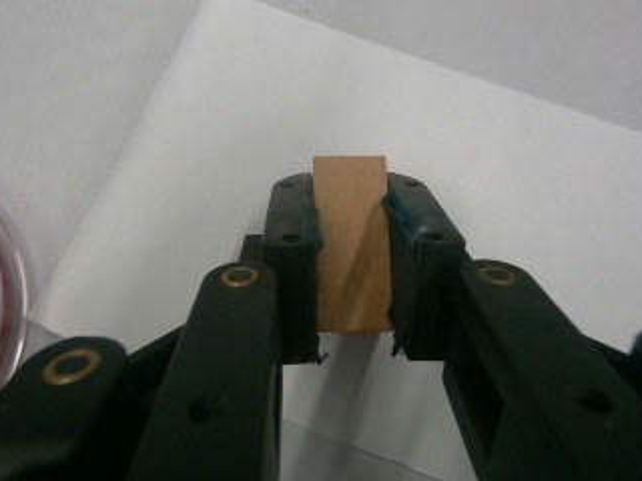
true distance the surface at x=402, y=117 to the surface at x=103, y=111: 3 inches
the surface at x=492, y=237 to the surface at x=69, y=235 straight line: 4 inches
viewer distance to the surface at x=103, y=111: 4 inches
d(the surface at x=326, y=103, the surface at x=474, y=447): 3 inches
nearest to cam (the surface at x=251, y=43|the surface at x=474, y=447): the surface at x=474, y=447
